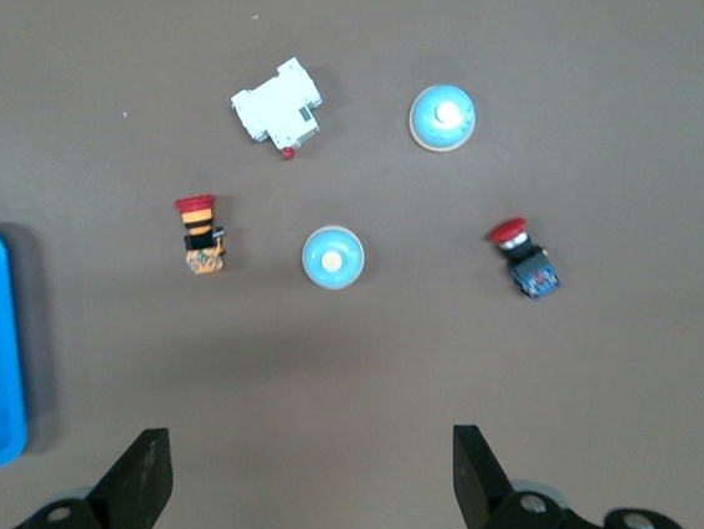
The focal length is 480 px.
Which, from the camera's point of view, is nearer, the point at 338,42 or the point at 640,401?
the point at 338,42

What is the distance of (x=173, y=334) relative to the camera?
520 mm

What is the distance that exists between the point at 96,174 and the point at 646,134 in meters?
0.567

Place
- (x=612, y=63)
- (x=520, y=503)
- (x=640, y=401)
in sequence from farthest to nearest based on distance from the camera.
(x=640, y=401) → (x=612, y=63) → (x=520, y=503)

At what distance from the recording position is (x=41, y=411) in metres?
0.535

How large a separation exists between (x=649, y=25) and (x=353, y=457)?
21.17 inches

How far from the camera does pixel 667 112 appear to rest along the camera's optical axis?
1.571 ft

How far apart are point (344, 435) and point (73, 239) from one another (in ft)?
1.192

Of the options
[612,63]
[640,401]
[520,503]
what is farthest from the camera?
[640,401]

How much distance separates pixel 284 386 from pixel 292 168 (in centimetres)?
23.6

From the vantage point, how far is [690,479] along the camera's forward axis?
0.529 metres

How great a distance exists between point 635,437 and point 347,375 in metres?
0.320

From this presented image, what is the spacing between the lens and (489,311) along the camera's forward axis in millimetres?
510

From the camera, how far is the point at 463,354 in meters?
0.516

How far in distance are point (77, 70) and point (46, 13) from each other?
0.063 m

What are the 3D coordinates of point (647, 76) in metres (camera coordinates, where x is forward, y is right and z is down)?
(0.475, 0.292, -0.186)

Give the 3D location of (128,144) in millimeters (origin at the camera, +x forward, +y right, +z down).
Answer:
(494, -234, -125)

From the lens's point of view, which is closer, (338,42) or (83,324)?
(338,42)

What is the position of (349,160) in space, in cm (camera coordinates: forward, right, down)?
(49.3, -0.3, -10.6)

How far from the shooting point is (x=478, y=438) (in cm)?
13.8

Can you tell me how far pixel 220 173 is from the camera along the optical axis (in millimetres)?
497

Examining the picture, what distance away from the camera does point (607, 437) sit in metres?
0.525

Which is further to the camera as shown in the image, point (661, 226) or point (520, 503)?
point (661, 226)
